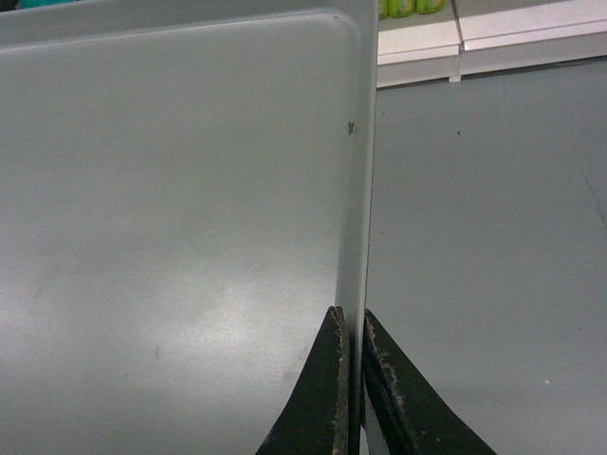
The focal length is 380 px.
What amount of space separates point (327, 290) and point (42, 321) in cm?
9.7

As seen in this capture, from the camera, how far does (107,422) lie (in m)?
0.107

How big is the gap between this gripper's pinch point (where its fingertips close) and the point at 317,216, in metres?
0.035

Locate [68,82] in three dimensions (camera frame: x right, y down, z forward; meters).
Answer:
(-0.121, -0.077, 0.191)

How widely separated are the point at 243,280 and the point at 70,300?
2.42 inches

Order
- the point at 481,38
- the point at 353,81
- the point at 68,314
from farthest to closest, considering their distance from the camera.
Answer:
the point at 481,38, the point at 353,81, the point at 68,314

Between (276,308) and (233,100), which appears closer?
(276,308)

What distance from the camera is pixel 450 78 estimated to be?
51.62 inches

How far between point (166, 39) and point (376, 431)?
0.636ft

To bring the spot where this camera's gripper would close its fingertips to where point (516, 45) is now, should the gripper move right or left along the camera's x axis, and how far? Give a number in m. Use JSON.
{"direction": "right", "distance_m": 0.639}

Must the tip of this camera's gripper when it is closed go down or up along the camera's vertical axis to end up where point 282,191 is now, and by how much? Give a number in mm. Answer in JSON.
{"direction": "up", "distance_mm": 38}

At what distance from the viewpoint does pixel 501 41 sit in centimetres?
117.3

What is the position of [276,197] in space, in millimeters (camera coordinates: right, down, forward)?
(-11, -12, 129)

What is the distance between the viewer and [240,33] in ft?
0.576

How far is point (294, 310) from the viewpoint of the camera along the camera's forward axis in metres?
0.109

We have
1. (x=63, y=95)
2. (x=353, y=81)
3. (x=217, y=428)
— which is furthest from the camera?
(x=63, y=95)

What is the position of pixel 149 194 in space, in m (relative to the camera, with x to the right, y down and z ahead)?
(-0.060, -0.015, 0.142)

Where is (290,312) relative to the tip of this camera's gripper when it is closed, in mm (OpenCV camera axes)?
(-14, 0, 8)

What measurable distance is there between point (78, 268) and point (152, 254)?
0.028 meters

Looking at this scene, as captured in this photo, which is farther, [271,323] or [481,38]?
[481,38]

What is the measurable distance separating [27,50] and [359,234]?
0.737 ft

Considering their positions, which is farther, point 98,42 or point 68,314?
point 98,42

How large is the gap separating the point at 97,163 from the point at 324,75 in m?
0.100

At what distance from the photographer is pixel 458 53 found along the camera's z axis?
48.24 inches

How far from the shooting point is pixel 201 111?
0.520 feet

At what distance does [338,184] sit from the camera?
0.409 feet

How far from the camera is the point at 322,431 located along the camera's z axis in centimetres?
6.1
